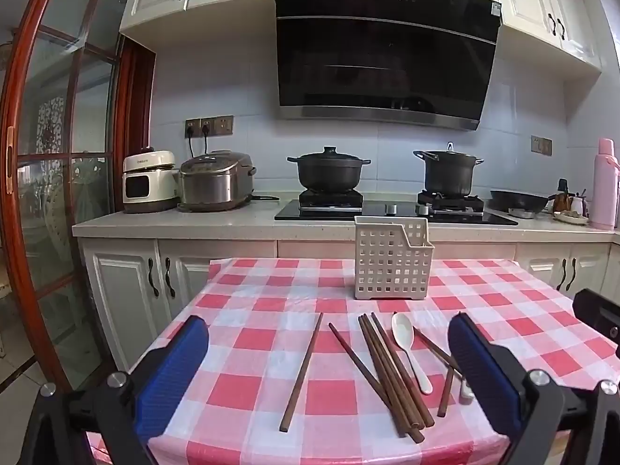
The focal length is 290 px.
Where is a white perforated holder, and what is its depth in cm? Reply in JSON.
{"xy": [391, 258], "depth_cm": 52.0}
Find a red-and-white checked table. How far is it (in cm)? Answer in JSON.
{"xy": [259, 388], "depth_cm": 30.1}
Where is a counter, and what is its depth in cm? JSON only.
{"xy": [236, 225], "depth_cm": 75.6}
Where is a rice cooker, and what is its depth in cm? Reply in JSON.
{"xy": [215, 181], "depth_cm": 94.0}
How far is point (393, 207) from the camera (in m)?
0.858
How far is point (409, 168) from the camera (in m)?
1.315
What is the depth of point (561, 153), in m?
1.271
